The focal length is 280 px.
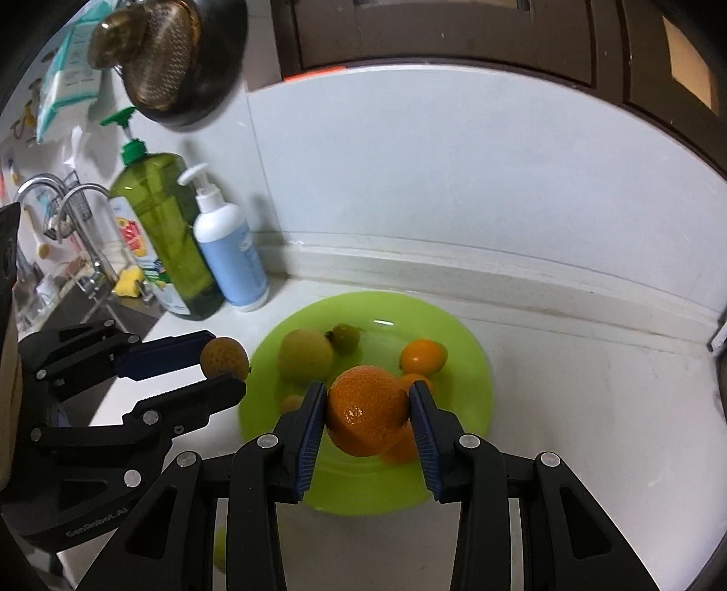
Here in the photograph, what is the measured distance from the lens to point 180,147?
0.275 metres

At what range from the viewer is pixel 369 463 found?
194 mm

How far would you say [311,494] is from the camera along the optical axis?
169 millimetres

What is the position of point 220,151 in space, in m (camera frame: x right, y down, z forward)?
(-0.184, -0.201, 0.273)

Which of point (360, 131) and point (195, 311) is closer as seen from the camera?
point (360, 131)

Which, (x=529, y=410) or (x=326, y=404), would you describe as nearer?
(x=326, y=404)

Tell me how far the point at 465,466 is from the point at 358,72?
285 millimetres

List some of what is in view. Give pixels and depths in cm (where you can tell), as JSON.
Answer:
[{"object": "yellow sponge", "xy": [127, 275], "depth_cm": 43.2}, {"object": "faucet", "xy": [79, 225]}, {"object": "pan", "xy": [182, 59]}, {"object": "green dish-soap bottle", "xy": [168, 237], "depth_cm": 24.9}, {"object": "white-blue pump bottle", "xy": [232, 255], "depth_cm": 27.3}, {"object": "large orange", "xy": [364, 418], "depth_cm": 10.4}]

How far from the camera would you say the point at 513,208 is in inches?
9.30

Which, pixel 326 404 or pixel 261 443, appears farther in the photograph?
pixel 326 404

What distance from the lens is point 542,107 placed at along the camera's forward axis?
15.5cm

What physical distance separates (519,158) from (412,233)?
0.142m

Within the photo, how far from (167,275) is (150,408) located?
0.254 m

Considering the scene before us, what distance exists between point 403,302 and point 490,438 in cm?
16.2

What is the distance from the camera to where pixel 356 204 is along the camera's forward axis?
289mm

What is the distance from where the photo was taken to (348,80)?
19.0 cm

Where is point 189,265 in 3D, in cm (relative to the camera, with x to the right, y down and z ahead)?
(-21.2, -5.6, 28.4)

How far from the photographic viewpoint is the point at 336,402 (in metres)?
0.110
